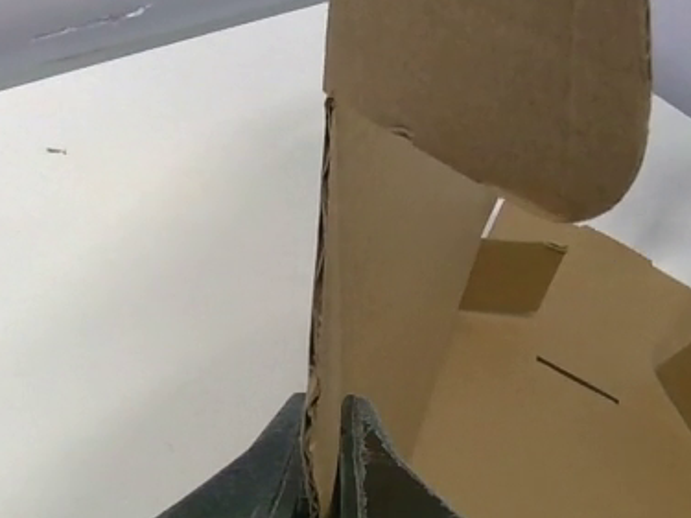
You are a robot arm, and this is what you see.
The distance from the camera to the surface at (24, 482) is 0.323 meters.
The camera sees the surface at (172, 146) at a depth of 0.513 meters.
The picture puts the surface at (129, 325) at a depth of 0.399 meters.
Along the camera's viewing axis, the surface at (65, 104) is 0.516 meters out.
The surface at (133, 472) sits 0.338 meters from the camera.
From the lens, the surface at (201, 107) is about 0.553 meters away.
